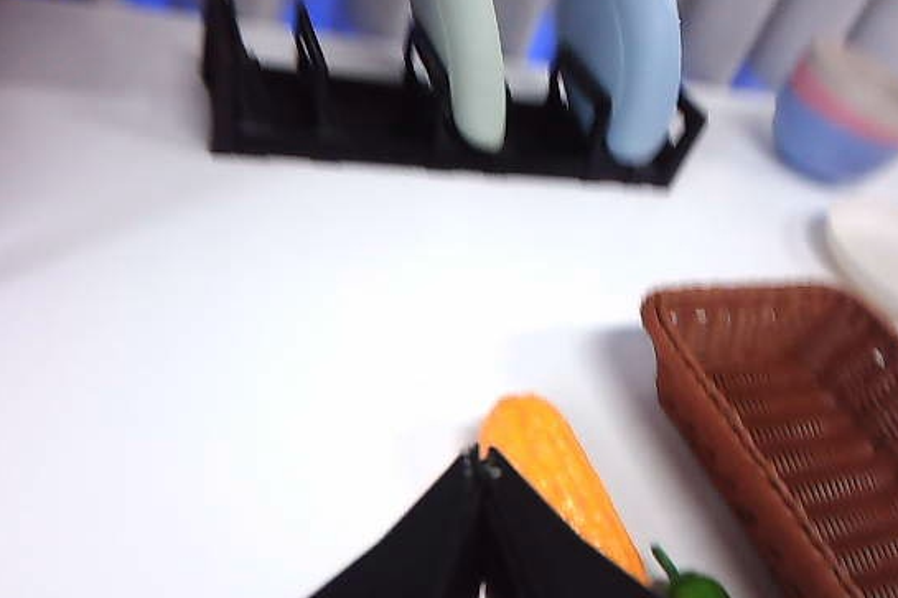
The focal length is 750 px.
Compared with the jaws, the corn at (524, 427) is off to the right.
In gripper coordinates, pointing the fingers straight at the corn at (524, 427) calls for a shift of 2.2 cm right and 10.4 cm down.
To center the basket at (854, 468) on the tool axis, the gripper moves 22.5 cm right and 16.9 cm down.
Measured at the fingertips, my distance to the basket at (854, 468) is 39.6 cm.
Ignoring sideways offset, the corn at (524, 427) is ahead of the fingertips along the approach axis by 20.9 cm.
